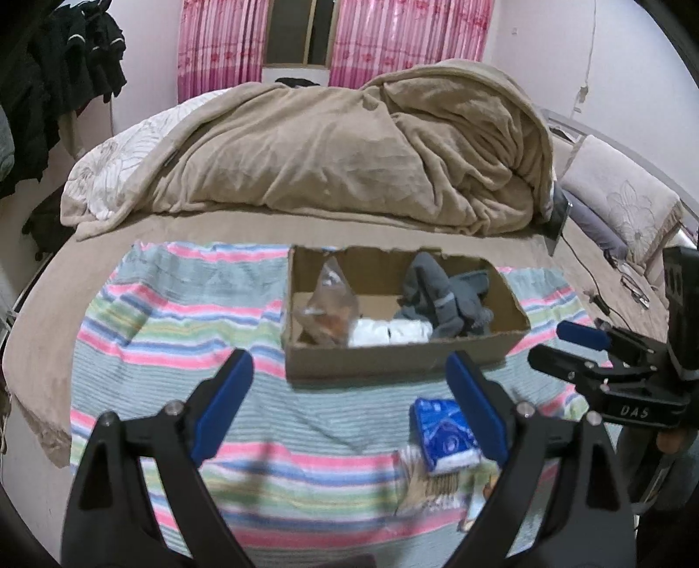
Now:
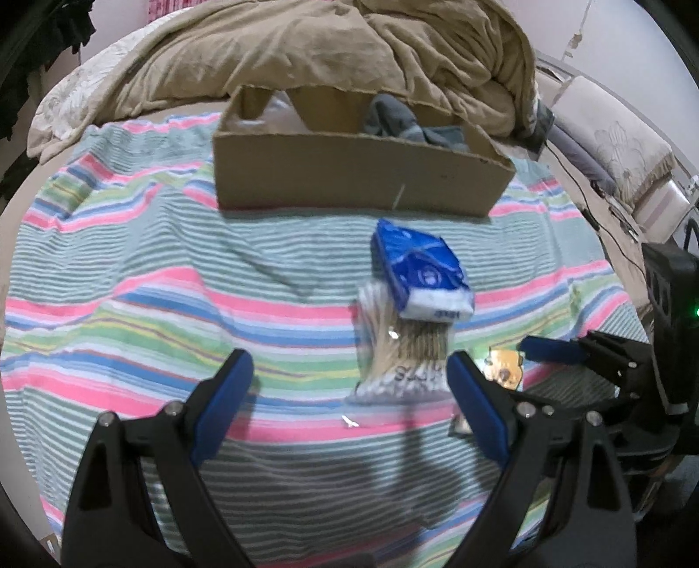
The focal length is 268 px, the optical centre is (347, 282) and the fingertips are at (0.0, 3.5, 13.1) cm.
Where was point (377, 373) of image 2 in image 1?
[410, 502]
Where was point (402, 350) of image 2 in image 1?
[427, 489]
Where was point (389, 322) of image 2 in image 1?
[420, 473]
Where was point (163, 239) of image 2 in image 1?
[248, 414]
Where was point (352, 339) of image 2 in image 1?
[393, 476]
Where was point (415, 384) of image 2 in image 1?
[435, 507]
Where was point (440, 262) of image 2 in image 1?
[459, 426]
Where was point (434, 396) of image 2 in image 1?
[447, 510]
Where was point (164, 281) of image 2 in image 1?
[257, 449]
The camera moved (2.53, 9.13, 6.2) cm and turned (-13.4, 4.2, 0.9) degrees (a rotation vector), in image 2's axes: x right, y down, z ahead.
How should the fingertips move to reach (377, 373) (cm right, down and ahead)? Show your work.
In image 1: (410, 502)
Lens distortion: too large to triangulate
Estimated depth ≈ 14.2 cm
Right of the camera ≈ 1.7 cm
Down from the camera ≈ 5.0 cm
Offset = (right, down, depth) - fingertips = (1.7, 5.0, 14.2) - (0.0, 3.5, 13.1) = (1.7, 1.5, 1.1) cm
Would closing now pinch that exact spot? maybe
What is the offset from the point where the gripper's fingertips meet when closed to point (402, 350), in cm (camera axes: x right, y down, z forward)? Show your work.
In image 1: (427, 489)
Lens distortion: too large to triangulate
Estimated depth ≈ 14.2 cm
Right of the camera ≈ 3.0 cm
Down from the camera ≈ 3.8 cm
Offset = (right, down, depth) - fingertips = (3.0, 3.8, 14.2) - (0.0, 3.5, 13.1) = (3.0, 0.3, 1.1) cm
Would closing now pinch that exact spot? maybe
